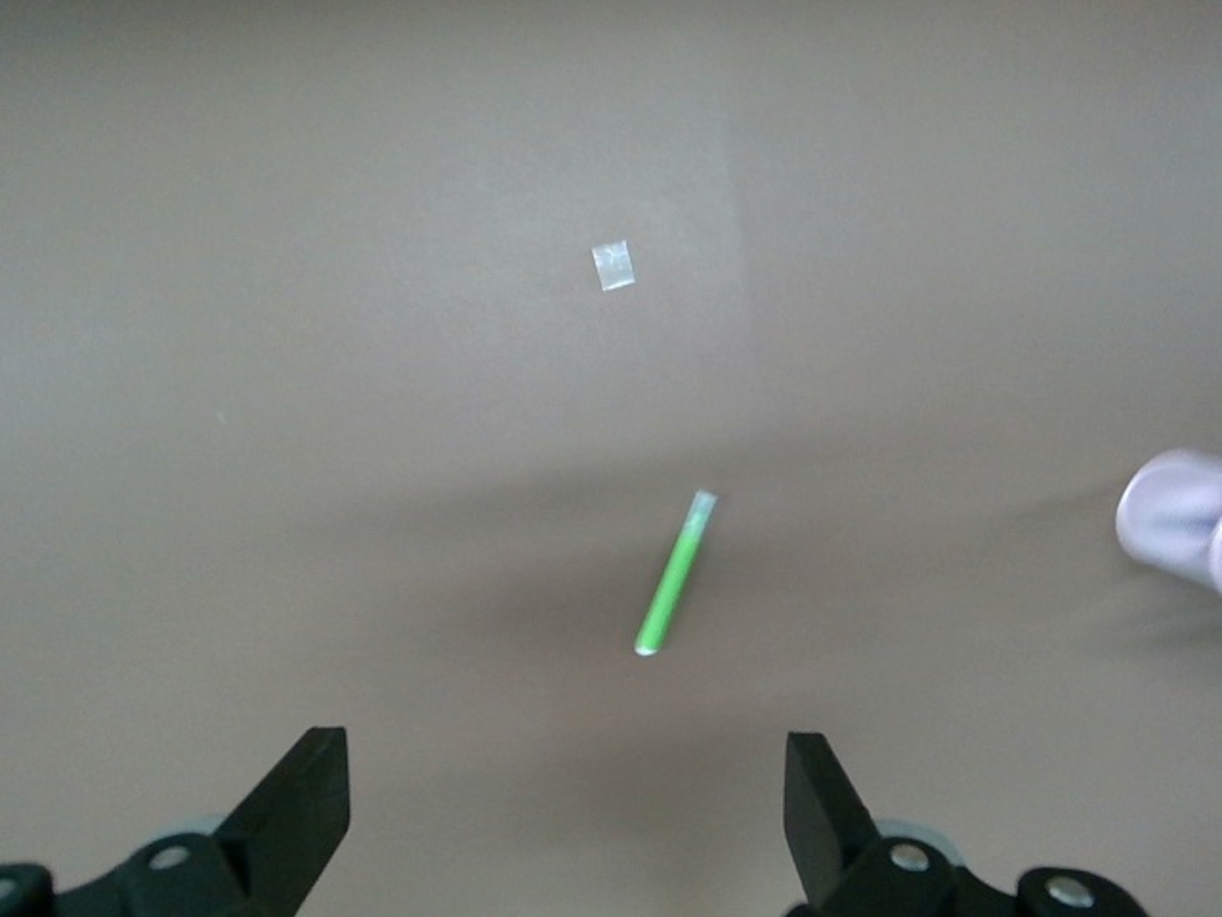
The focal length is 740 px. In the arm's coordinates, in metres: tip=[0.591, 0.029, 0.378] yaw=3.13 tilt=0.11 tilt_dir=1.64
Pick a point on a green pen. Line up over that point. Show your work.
Green pen: at (676, 572)
Where the gripper would land: (598, 449)
Gap right in the picture: about 0.056 m
Gap up in the picture: about -0.092 m
Picture right, in the arm's axes = (cos(yaw), sin(yaw)) = (cos(3.13), sin(3.13)) = (-1.000, 0.012)
Picture up, in the arm's axes = (-sin(yaw), cos(yaw)) = (-0.012, -1.000)
Move = gap right * picture right + gap up * picture up = 0.056 * (-1.000, 0.012) + (-0.092) * (-0.012, -1.000) = (-0.055, 0.093) m
New position = tip + move = (0.591, 0.029) + (-0.055, 0.093) = (0.536, 0.122) m
Length of the move = sqrt((-0.055)^2 + 0.093^2) = 0.108 m
Lined up to begin with (within 0.02 m)? 0.108 >= 0.02, so no
